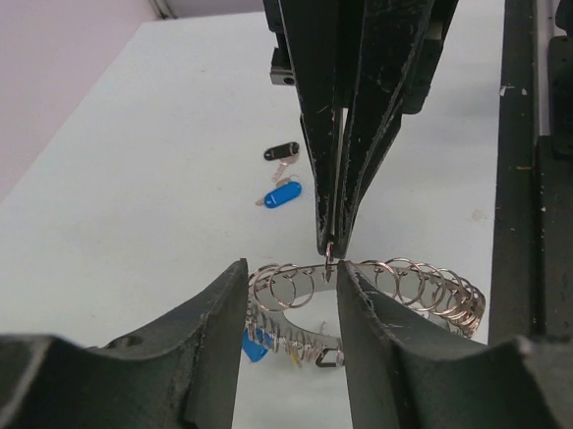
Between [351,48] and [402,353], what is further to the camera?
[351,48]

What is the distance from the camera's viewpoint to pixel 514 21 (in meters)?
0.540

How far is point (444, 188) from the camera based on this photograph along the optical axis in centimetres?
41.2

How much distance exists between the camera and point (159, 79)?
0.682 metres

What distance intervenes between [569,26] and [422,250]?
25.6 centimetres

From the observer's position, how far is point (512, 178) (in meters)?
0.405

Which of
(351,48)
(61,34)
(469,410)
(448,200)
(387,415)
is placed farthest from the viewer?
(61,34)

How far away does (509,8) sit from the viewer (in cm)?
55.7

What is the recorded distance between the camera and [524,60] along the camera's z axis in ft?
1.627

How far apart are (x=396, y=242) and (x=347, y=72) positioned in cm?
28.0

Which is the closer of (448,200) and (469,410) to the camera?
(469,410)

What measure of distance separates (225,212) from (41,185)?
0.332m

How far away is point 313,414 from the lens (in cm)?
32.2

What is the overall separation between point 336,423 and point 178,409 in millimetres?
295

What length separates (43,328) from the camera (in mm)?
446

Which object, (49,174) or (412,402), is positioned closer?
(412,402)

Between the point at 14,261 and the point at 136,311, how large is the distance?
0.740 feet

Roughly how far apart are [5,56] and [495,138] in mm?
696

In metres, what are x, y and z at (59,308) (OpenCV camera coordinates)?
(-0.270, 0.112, 0.457)

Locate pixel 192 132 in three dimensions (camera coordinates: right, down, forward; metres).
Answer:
(-0.140, -0.123, 0.577)

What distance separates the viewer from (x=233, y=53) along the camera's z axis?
0.666 meters

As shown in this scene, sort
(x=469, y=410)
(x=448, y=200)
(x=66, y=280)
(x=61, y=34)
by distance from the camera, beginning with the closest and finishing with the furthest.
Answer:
(x=469, y=410) → (x=448, y=200) → (x=66, y=280) → (x=61, y=34)

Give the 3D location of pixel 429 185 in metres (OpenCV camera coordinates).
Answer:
(0.159, -0.032, 0.420)
